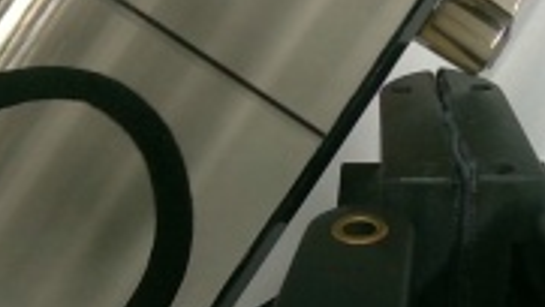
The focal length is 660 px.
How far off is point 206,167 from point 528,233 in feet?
0.25

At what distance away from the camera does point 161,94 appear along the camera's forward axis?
14.3 centimetres

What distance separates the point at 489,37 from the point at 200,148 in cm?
6.3

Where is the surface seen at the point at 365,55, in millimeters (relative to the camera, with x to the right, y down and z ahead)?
(20, -21, 137)

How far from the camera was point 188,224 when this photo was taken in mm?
140

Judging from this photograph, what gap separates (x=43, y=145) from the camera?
147 millimetres

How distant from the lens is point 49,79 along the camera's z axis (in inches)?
5.69

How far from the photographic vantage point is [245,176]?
0.457 feet

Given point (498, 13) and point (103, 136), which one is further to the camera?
point (103, 136)

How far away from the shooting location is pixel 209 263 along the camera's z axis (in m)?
0.14

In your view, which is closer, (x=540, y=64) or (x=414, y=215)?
(x=414, y=215)

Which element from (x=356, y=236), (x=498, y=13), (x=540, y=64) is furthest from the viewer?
(x=540, y=64)

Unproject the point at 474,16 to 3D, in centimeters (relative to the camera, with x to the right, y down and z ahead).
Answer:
(3.6, -2.5, 11.3)

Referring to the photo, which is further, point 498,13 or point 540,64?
point 540,64

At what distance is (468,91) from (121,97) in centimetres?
7.5

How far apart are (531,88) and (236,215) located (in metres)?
0.07

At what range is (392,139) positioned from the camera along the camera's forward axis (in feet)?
0.30

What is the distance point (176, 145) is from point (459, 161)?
72 mm

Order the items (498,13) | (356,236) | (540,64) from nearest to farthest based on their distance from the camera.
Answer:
(356,236)
(498,13)
(540,64)

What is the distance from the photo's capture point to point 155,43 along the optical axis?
145 millimetres

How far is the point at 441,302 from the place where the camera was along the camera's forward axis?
0.08 m

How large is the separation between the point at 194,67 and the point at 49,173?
0.04 meters

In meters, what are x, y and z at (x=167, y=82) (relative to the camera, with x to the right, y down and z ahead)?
(-0.021, -0.015, 0.144)
